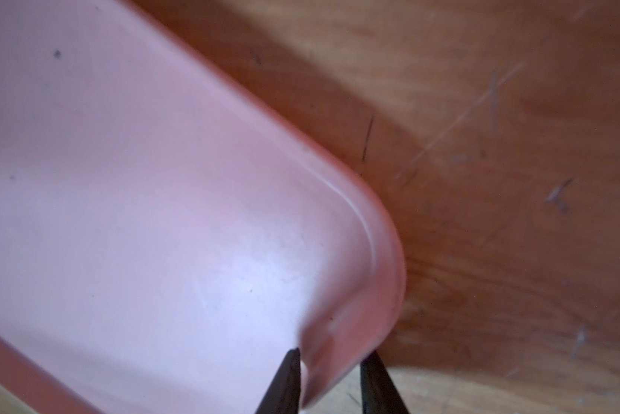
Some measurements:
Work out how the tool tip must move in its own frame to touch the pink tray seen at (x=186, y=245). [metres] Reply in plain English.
About 0.054 metres to the left, 0.039 metres up and 0.015 metres forward.
